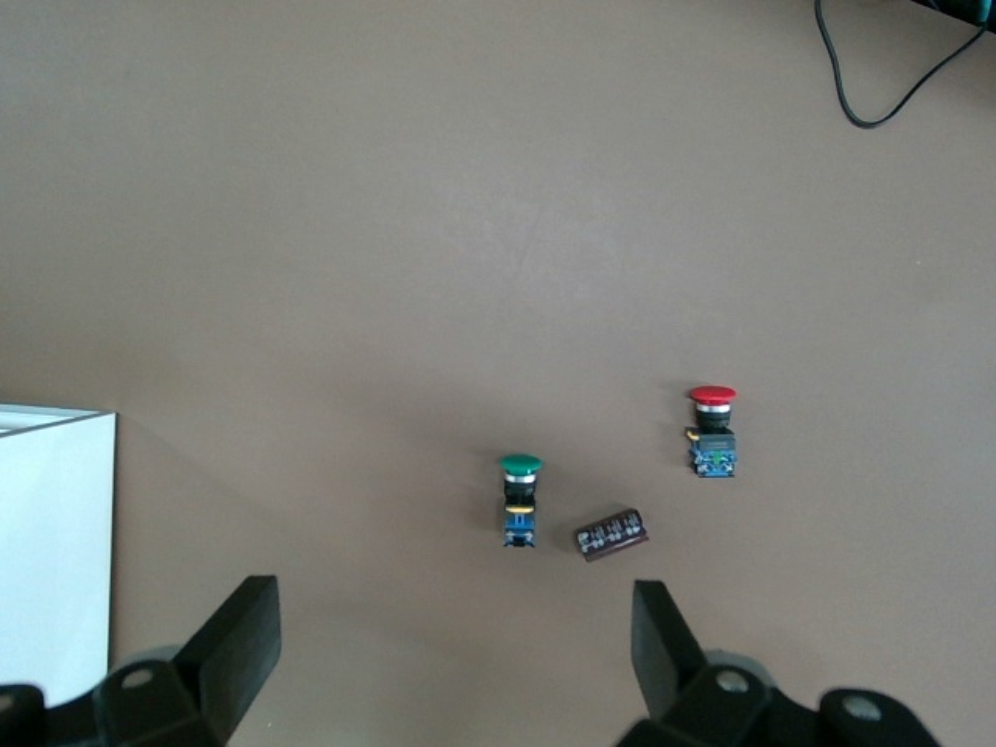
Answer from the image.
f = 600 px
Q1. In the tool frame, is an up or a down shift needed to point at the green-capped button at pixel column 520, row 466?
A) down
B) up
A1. A)

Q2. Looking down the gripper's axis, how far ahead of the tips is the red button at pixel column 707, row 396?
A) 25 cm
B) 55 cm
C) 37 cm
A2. C)

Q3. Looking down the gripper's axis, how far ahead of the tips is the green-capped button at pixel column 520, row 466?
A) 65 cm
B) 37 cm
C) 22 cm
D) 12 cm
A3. B)

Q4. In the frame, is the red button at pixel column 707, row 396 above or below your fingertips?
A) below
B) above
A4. B)

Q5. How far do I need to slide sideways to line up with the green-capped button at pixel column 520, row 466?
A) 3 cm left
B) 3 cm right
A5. B)

